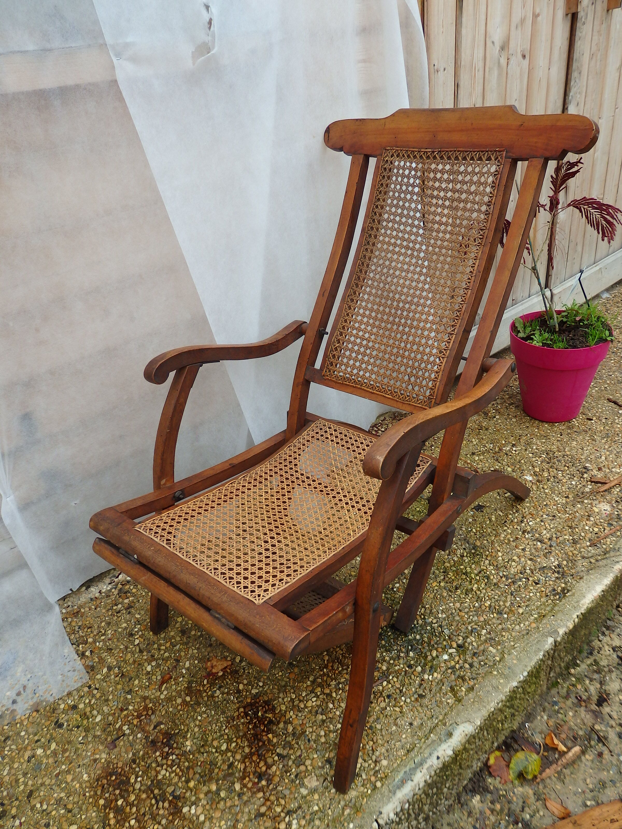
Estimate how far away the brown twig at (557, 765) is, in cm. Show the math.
Edges: (537, 782), (581, 747)
Actual span ≈ 10.9 cm
Span in pixels = √((581 - 537)² + (782 - 747)²) = 56 px
Focal length ≈ 600 px
Distance from the camera = focal length × actual span / span in pixels = 600 × 10.9 / 56 = 116.8 cm
